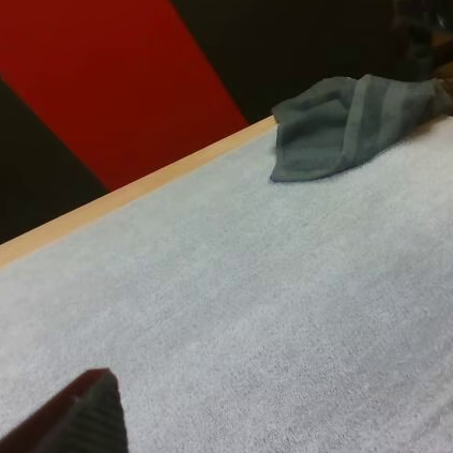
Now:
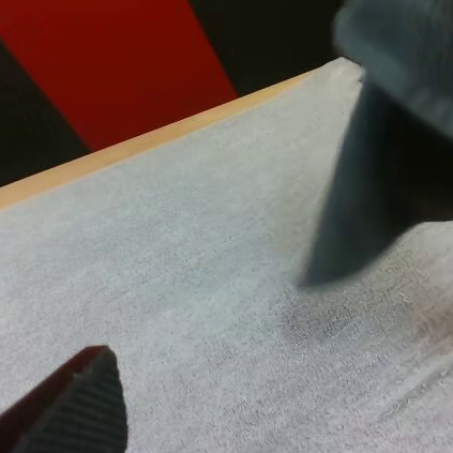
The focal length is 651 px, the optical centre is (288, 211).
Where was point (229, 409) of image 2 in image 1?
[260, 439]
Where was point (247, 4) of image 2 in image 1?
[251, 34]
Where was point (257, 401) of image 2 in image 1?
[287, 428]
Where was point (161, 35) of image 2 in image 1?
[168, 72]
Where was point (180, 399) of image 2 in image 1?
[210, 433]
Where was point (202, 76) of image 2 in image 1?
[212, 107]
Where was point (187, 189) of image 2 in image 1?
[204, 220]
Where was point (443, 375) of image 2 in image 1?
out of view
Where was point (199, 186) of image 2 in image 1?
[215, 217]
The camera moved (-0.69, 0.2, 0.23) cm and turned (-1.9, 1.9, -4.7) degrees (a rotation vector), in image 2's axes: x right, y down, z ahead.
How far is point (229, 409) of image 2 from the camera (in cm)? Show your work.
Same point in image 1: (260, 439)
Lens distortion: small
Corrected for the turn = (260, 439) rotated by (1.9, -1.9, 4.7) degrees = (221, 412)
Parallax in x = 221 - 229 = -8 px, too small to triangulate
Estimated depth ≈ 50.4 cm
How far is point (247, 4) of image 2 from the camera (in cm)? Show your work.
Same point in image 1: (251, 34)
Lens distortion: small
Corrected for the turn = (251, 34) rotated by (1.9, -1.9, 4.7) degrees = (245, 7)
Parallax in y = 7 - 4 = 3 px, too small to triangulate
Estimated depth ≈ 125.5 cm
